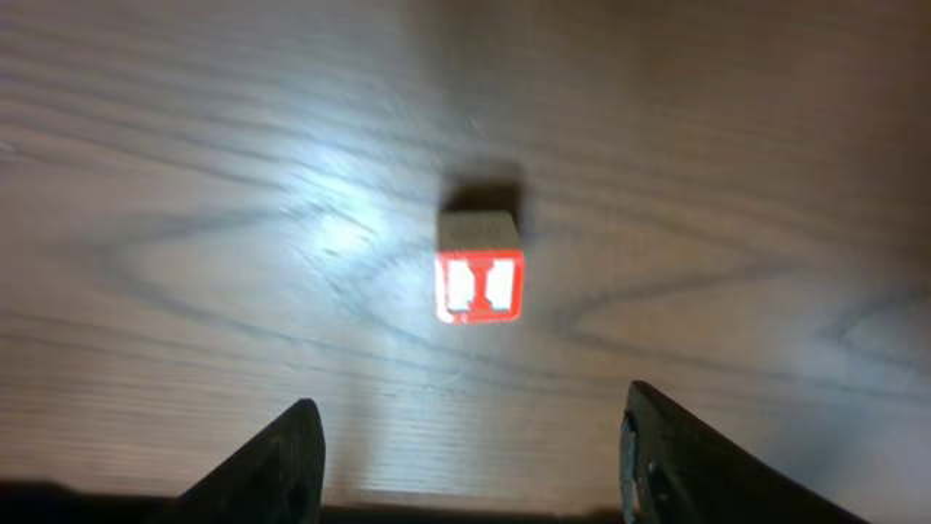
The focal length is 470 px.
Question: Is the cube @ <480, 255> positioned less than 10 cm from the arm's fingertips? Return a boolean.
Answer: True

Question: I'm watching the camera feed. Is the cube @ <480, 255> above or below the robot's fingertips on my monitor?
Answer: Above

